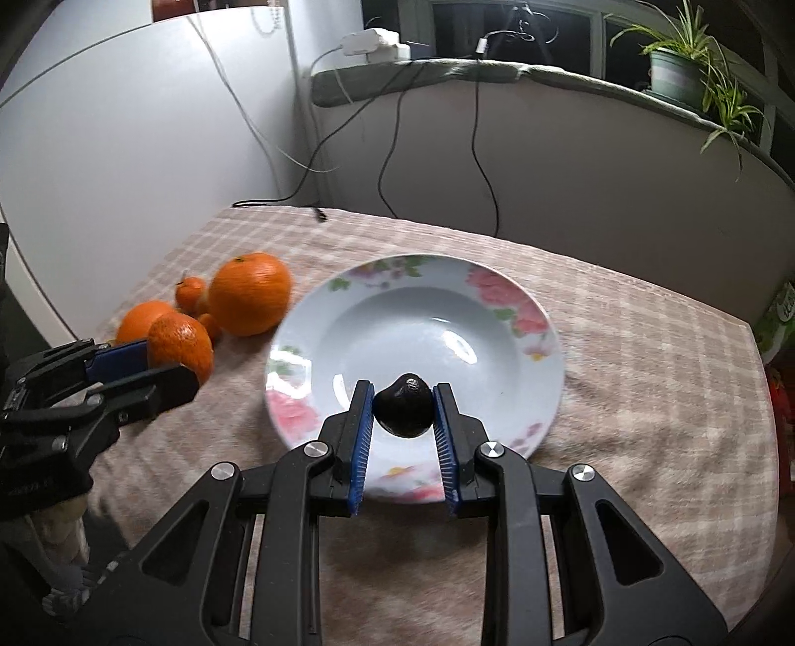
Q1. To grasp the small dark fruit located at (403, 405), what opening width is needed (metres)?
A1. roughly 0.024 m

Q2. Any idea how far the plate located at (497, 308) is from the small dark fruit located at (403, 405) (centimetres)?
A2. roughly 12.4 cm

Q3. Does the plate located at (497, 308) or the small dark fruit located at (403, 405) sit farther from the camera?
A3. the plate

